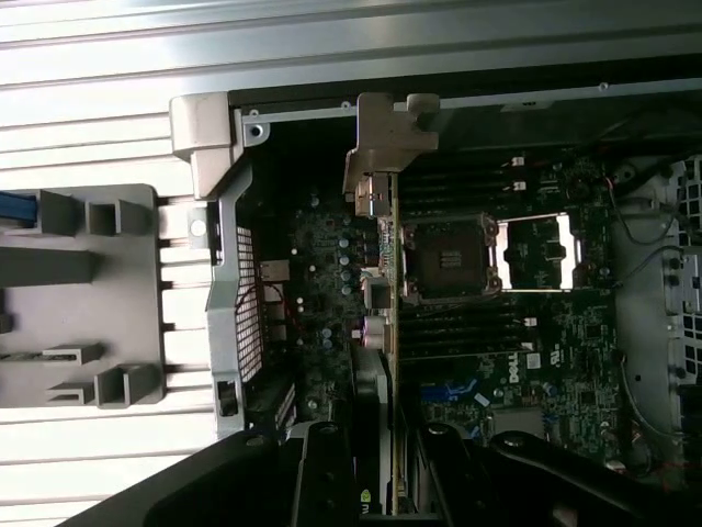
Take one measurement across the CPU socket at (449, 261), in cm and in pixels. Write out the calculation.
True span ≈ 7.4 cm
Edge pixels: (447, 218), (452, 302)
Span in pixels = √((452 − 447)² + (302 − 218)²) = 84 px
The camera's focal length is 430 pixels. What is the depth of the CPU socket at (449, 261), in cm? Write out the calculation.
Depth = focal length × true span / span in pixels = 430 × 7.4 / 84 = 37.9 cm
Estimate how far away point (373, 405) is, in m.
0.136
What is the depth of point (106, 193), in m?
0.402
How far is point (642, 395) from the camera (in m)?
0.391
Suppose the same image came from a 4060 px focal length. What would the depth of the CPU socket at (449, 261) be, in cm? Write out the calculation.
Depth = focal length × true span / span in pixels = 4060 × 7.4 / 84 = 357.7 cm
